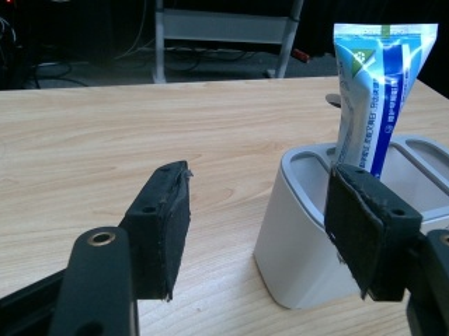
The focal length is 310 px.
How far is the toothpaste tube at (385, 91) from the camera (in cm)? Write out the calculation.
Real span ≈ 7.1 cm
Edges: (385, 25), (385, 150)
Span in pixels = 150 - 25 = 125 px
Depth = focal length * real span / span in pixels = 310 * 7.1 / 125 = 17.6 cm
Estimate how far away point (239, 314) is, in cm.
23.9
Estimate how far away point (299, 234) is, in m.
0.19
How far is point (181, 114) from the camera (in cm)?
42.4
